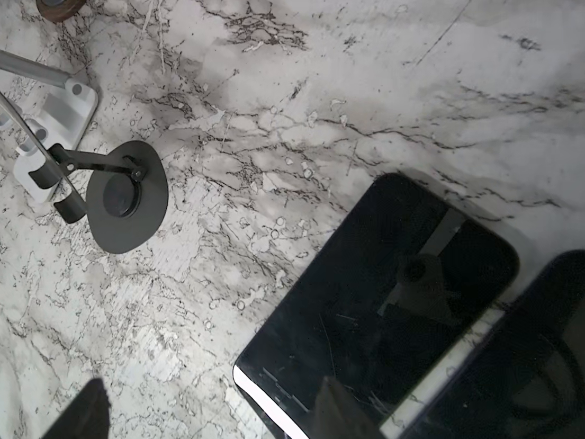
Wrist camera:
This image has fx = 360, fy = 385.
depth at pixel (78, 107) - 27.8 centimeters
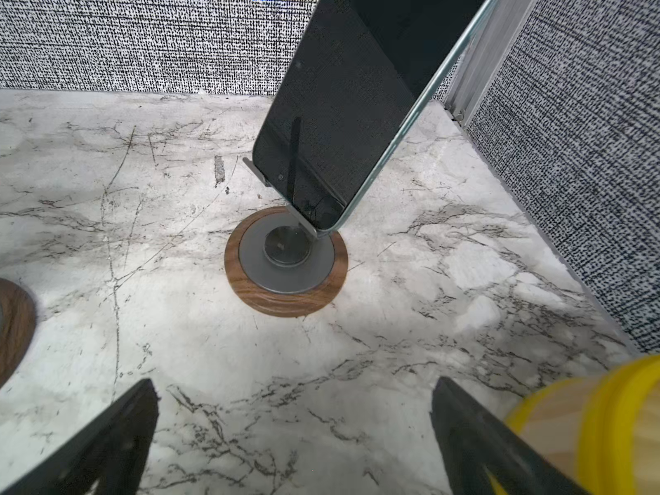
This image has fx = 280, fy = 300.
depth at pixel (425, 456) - 15.6 centimeters
